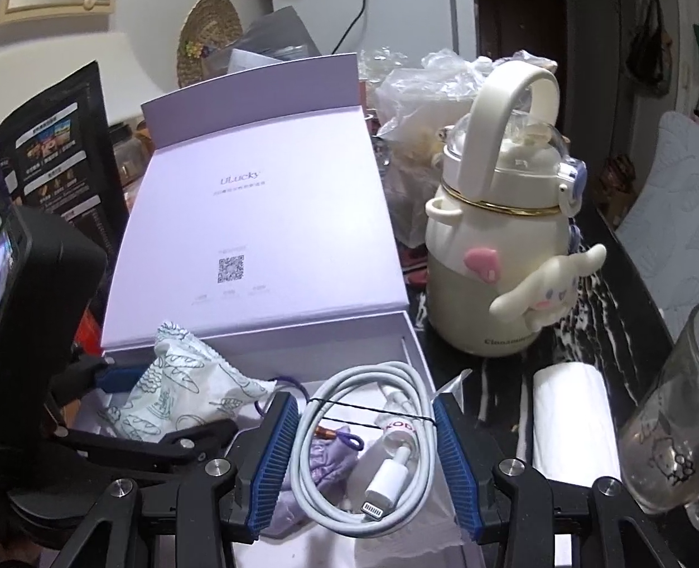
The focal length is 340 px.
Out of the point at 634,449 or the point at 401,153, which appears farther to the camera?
the point at 401,153

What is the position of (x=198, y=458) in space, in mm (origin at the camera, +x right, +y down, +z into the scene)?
(-74, 83, 140)

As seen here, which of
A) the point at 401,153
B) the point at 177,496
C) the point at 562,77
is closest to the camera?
the point at 177,496

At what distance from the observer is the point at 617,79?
5.575 ft

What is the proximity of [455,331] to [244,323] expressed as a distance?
0.453 feet

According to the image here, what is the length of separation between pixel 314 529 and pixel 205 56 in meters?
0.637

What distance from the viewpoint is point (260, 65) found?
0.367 metres

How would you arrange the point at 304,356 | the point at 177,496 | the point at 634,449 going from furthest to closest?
the point at 304,356, the point at 634,449, the point at 177,496

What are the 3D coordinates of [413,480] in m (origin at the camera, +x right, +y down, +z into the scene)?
(0.019, 0.061, 0.093)

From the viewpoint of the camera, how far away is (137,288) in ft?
0.737

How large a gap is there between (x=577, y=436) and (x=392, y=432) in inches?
5.07

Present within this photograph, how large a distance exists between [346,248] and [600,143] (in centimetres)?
313.3

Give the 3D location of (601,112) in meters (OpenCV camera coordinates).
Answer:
(2.107, -1.524, 2.074)

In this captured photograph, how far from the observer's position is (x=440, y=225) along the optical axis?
0.198m

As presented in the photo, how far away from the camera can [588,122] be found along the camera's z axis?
2326 millimetres

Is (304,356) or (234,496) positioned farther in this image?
(304,356)

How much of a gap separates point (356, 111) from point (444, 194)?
0.162 meters

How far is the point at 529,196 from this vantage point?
15.9 cm

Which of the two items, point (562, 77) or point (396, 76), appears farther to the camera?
point (562, 77)

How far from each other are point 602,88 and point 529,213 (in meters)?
3.160

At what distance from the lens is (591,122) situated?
7.503 ft

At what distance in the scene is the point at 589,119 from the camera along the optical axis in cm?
230.3

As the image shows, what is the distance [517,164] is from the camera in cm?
15.4
